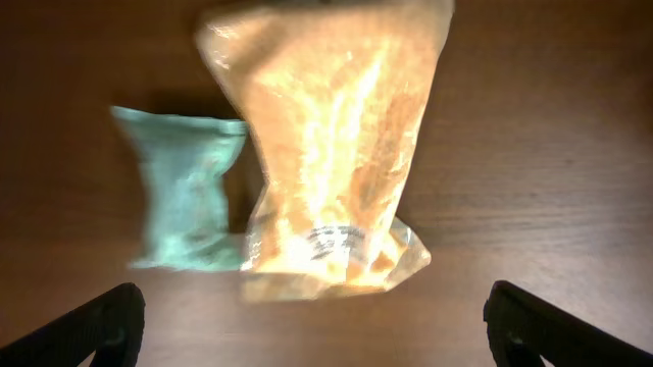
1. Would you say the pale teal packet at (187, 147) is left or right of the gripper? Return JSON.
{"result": "left"}
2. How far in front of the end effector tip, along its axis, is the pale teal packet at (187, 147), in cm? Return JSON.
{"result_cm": 13.8}
